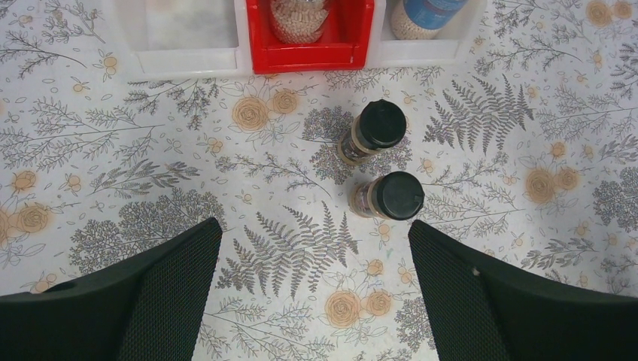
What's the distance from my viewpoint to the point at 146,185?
337 mm

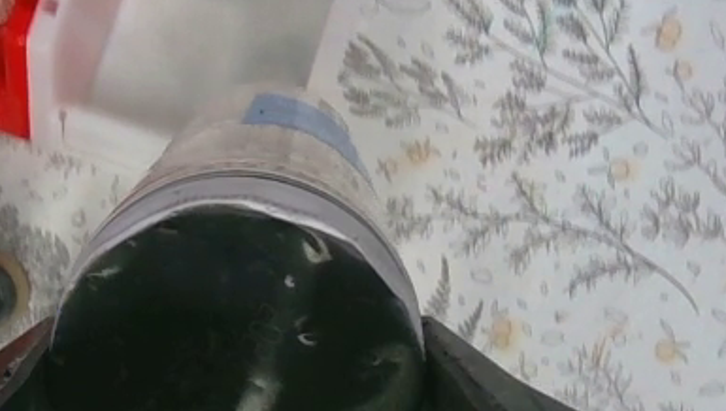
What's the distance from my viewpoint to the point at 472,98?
404 mm

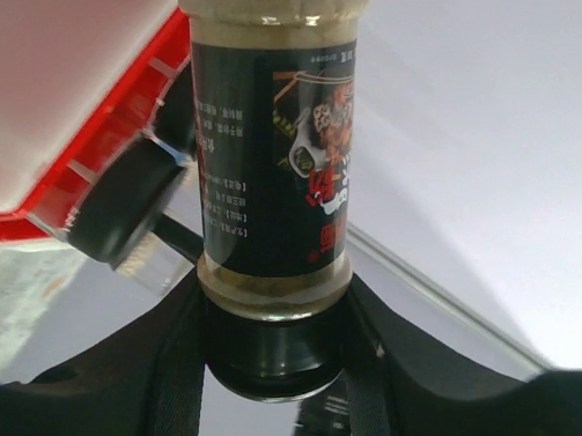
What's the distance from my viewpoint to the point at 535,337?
964 mm

